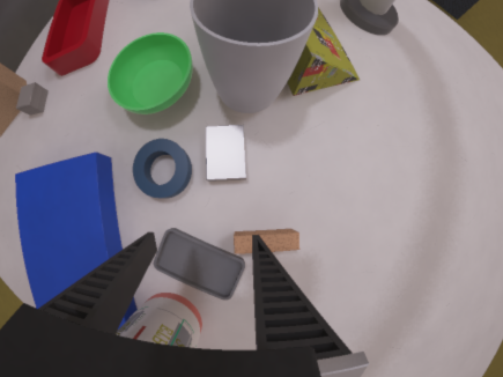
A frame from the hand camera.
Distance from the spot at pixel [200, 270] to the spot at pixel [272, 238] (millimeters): 82
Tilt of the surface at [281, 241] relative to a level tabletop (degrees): 1
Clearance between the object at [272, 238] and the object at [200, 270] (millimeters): 7
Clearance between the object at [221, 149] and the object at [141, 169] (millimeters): 16
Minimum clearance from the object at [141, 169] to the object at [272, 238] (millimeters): 64
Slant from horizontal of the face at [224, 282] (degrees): 1
